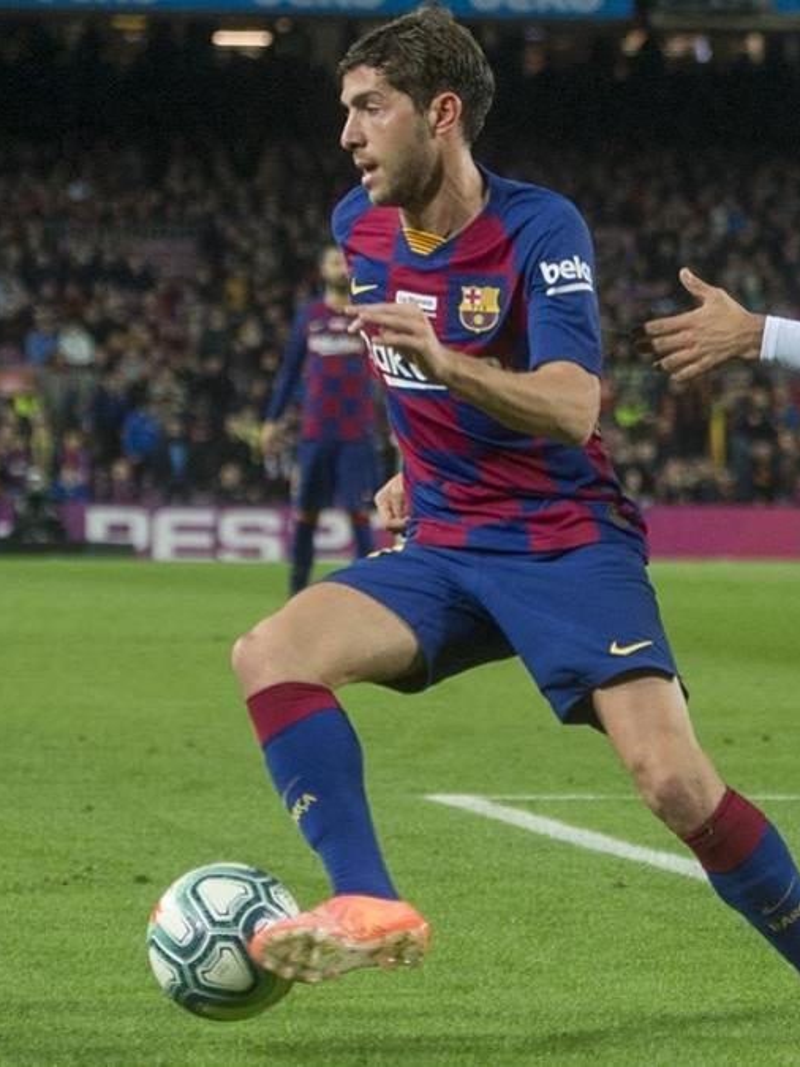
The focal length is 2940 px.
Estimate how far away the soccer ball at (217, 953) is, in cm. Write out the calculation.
Endpoints: (223, 861), (223, 1021)
Actual size ≈ 28.3 cm
Size in pixels = 1021 - 861 = 160 px
Depth = focal length · actual size / size in pixels = 2940 · 28.3 / 160 = 520.0 cm
